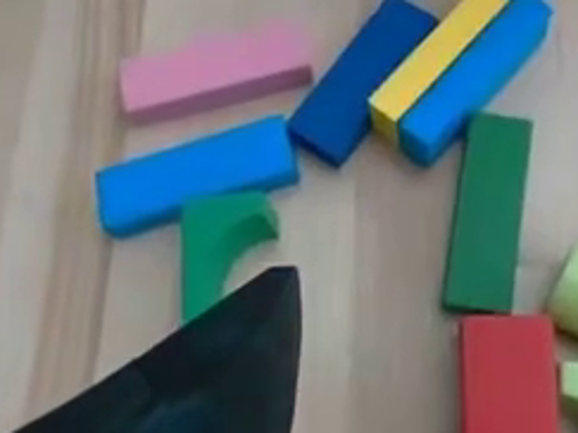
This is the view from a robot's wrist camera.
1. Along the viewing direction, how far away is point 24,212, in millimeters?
Approximately 321 mm
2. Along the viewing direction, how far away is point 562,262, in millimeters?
Approximately 275 mm
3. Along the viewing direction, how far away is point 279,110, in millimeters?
Approximately 315 mm
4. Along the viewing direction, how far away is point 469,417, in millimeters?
Approximately 237 mm
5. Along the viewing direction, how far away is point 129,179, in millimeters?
Approximately 301 mm
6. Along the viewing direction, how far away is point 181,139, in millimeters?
Approximately 318 mm
